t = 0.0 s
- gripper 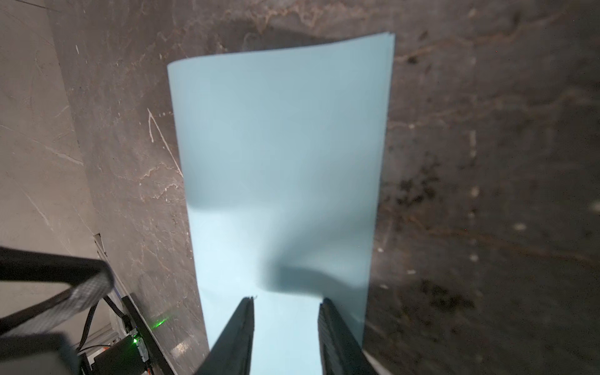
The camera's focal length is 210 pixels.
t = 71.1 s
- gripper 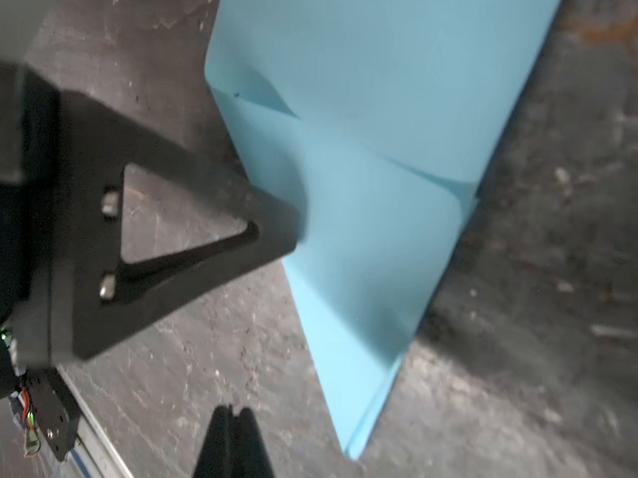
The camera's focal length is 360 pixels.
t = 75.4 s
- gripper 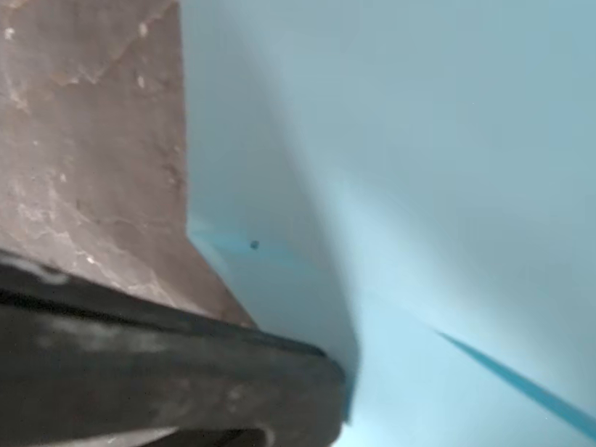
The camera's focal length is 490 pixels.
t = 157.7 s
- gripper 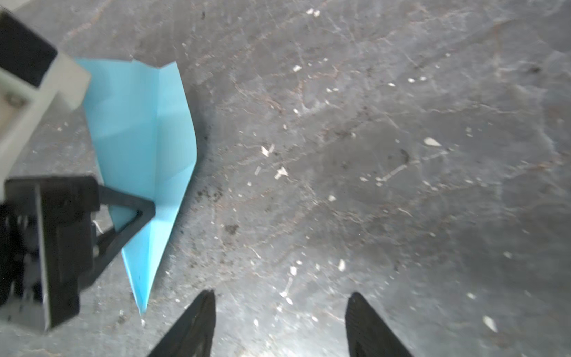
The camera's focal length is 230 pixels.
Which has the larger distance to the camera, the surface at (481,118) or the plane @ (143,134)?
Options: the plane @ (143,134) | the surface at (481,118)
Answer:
the plane @ (143,134)
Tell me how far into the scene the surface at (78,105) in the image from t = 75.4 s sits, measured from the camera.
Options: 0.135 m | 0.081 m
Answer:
0.135 m
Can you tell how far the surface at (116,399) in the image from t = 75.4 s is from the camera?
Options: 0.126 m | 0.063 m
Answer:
0.063 m
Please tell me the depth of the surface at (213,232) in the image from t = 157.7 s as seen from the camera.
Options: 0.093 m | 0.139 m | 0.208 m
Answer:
0.208 m
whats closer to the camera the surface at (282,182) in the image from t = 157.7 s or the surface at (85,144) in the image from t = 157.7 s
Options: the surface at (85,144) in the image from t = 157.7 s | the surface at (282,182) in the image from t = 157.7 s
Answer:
the surface at (282,182) in the image from t = 157.7 s
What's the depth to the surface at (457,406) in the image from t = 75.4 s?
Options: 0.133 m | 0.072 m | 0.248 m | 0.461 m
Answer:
0.072 m
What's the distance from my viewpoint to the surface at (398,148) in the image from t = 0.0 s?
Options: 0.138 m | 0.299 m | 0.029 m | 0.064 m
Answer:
0.064 m
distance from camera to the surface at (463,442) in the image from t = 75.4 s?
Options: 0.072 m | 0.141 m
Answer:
0.072 m
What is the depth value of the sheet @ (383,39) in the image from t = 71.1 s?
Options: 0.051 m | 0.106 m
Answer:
0.106 m
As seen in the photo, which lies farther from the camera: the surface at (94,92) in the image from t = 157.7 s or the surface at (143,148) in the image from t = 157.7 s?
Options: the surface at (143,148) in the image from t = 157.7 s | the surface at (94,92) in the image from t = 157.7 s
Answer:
the surface at (143,148) in the image from t = 157.7 s
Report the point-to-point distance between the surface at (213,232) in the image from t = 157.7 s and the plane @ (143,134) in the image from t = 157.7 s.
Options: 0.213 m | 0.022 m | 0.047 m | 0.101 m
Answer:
0.101 m
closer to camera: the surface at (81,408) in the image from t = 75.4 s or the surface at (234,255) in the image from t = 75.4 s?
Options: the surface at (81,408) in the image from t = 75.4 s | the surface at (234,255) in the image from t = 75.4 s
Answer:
the surface at (81,408) in the image from t = 75.4 s
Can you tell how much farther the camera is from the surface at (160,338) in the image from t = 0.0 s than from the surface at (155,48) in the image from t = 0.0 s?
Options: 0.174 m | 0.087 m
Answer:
0.174 m
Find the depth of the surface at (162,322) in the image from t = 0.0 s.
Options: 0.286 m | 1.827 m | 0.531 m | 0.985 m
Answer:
0.286 m
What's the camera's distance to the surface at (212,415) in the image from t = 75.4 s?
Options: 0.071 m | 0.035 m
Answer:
0.071 m
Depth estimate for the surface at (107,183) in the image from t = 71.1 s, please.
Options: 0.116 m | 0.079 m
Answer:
0.079 m
